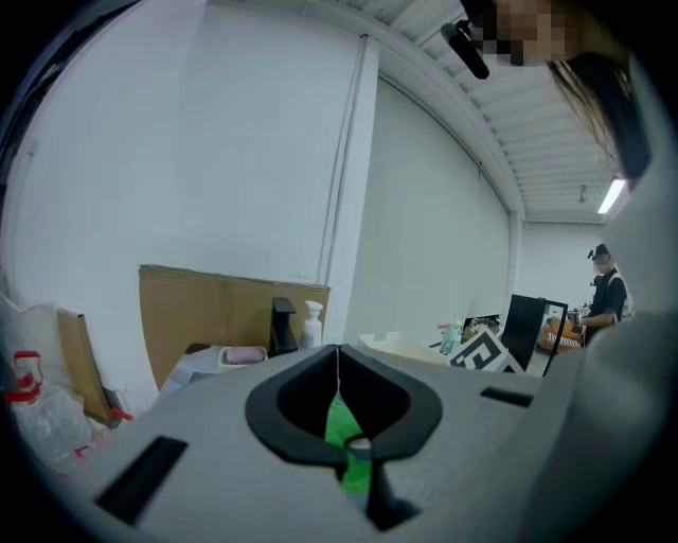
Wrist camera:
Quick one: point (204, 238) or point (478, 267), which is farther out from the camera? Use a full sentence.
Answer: Looking at point (478, 267) and point (204, 238), the one further back is point (478, 267).
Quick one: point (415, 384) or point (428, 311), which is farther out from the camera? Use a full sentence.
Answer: Looking at point (428, 311) and point (415, 384), the one further back is point (428, 311).
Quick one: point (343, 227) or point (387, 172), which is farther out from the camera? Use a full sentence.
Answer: Looking at point (387, 172) and point (343, 227), the one further back is point (387, 172).
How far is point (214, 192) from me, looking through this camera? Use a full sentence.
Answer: The range from the camera to point (214, 192) is 15.0 inches.
